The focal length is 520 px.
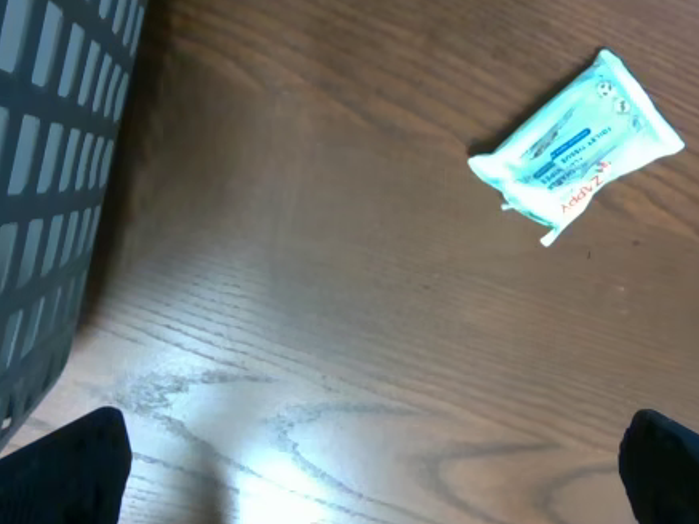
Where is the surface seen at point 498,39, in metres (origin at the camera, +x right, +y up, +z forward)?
(0.102, 0.153, 0.348)

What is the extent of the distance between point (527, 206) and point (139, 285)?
258 millimetres

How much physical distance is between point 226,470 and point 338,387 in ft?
0.312

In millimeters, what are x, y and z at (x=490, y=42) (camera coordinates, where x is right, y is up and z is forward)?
(96, 150, 348)

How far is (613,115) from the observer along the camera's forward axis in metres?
0.334

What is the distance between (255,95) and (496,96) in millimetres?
163

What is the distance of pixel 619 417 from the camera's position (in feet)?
1.311

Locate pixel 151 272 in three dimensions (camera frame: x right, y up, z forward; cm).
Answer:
(-12.7, -0.7, 33.8)

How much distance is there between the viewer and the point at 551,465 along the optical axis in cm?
39.6

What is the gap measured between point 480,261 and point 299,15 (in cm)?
20.4

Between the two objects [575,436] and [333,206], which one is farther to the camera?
[575,436]

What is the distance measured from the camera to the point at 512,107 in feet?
1.168

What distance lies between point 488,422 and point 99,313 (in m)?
0.281

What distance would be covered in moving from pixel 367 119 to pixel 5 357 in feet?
0.787

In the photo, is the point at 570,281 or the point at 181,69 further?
the point at 570,281

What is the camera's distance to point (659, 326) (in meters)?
0.394

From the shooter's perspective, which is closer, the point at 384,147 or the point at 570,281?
the point at 384,147

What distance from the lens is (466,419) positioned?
0.381 meters

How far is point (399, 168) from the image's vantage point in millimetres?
351

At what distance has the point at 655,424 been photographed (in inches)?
3.29

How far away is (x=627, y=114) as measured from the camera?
1.098 feet
